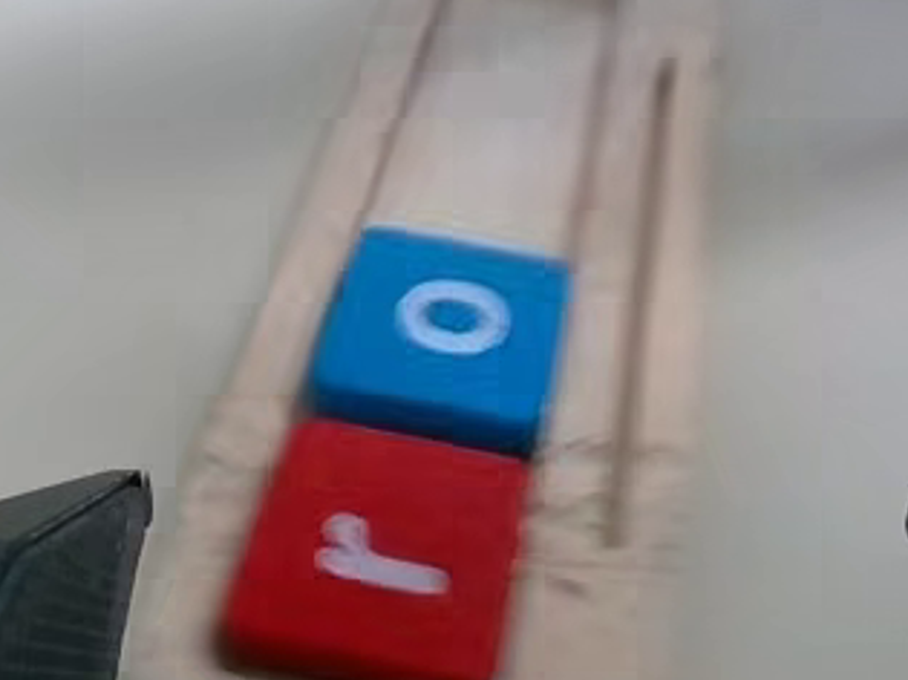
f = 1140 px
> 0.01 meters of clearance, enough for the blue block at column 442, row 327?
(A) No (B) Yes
(A) No
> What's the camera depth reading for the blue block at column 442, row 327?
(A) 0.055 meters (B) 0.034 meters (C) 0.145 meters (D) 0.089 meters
(C) 0.145 meters
